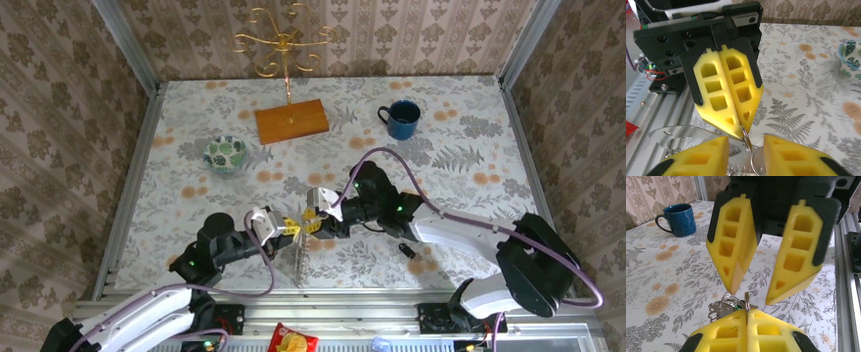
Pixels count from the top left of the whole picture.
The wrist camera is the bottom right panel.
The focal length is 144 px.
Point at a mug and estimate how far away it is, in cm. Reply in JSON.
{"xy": [681, 219], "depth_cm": 43.9}
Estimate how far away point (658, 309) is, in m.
0.27
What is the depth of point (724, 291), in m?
0.29
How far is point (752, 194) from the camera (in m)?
0.10
